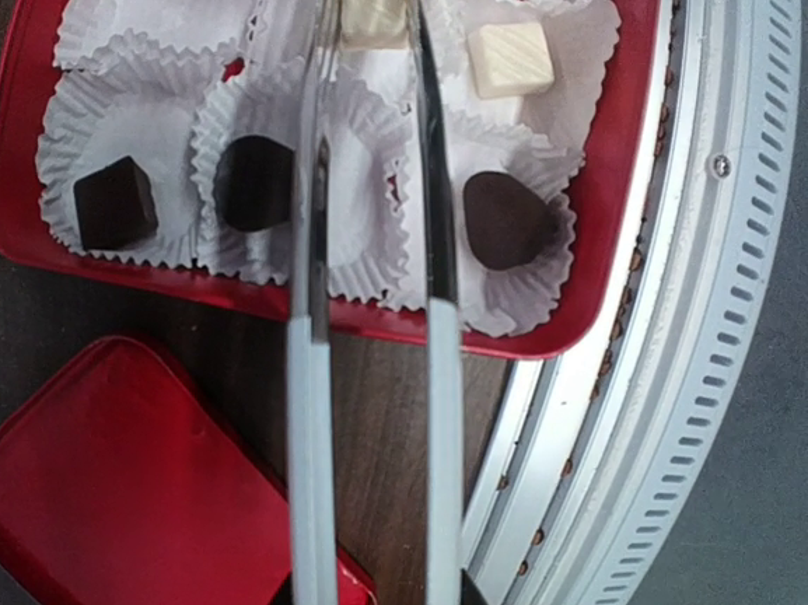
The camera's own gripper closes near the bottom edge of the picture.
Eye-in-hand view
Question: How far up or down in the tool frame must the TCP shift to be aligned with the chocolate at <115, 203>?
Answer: 7.4 centimeters up

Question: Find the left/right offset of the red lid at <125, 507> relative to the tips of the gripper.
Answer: 12.1 centimeters to the left

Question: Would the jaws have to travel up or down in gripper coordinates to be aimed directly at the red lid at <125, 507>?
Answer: Down

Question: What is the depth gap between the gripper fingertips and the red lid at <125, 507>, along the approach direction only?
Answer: 8.4 centimeters

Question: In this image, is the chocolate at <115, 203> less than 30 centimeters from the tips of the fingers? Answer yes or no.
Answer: Yes

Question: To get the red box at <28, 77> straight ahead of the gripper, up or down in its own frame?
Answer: Up

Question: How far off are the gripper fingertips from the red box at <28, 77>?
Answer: 17.3 centimeters

